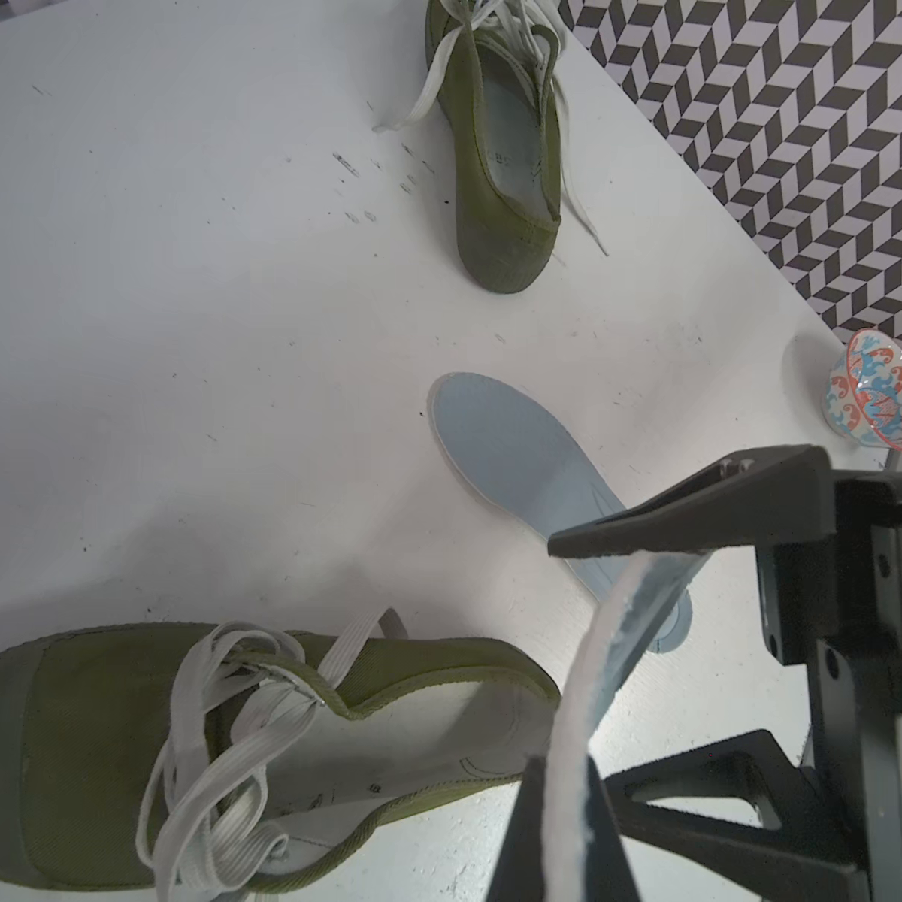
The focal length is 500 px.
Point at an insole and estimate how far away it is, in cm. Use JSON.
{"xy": [518, 458], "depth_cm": 35.5}
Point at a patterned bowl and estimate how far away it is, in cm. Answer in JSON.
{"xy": [884, 405], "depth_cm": 52.1}
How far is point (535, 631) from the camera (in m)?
0.330
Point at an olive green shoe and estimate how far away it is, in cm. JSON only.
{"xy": [192, 756], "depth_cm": 16.1}
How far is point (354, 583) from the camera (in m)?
0.295
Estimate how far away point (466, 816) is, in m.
0.287
